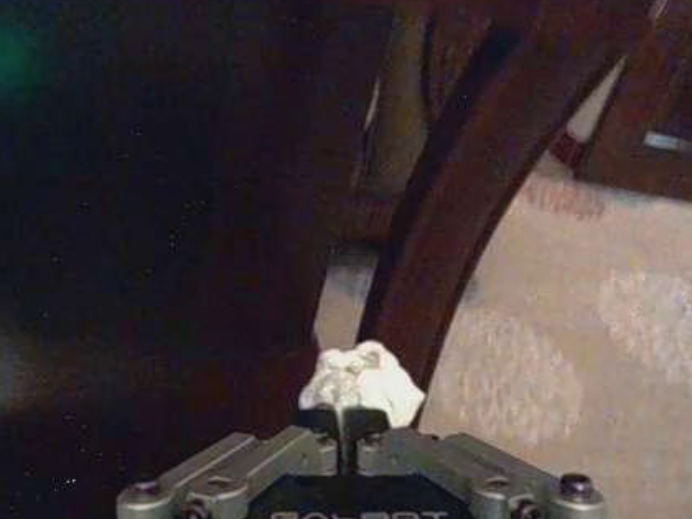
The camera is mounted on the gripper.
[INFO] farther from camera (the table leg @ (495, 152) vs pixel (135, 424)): Pixel (135, 424).
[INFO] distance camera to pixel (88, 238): 74 centimetres.
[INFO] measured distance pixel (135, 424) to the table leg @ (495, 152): 60 centimetres.
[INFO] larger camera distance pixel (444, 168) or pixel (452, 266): Pixel (452, 266).
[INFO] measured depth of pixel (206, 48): 68 centimetres.
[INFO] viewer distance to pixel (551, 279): 145 centimetres.
